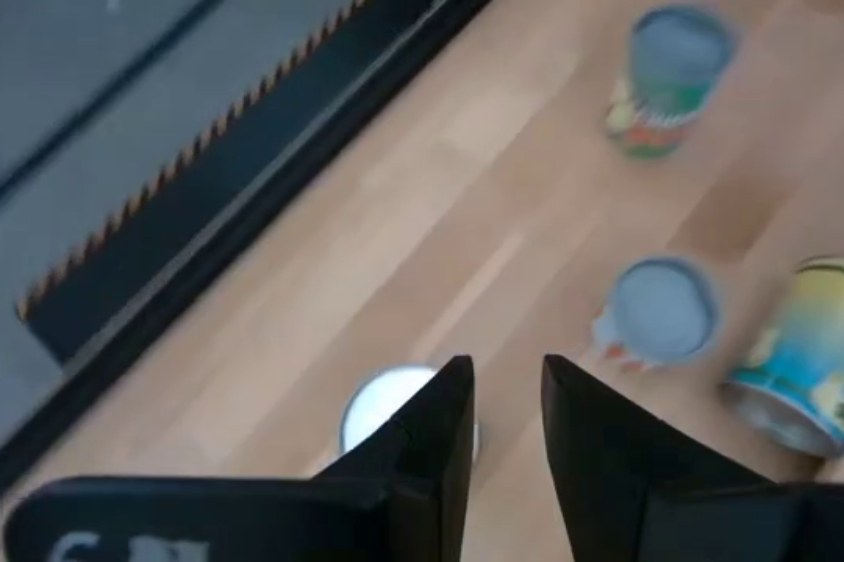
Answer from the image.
1. To get the yellow-blue can @ (805, 383) more centred, should the arm rotate the camera a bit right?
Yes.
2. In the picture, is moving to the yellow-blue can @ (805, 383) from the centre a move away from or towards the left edge?
Away from.
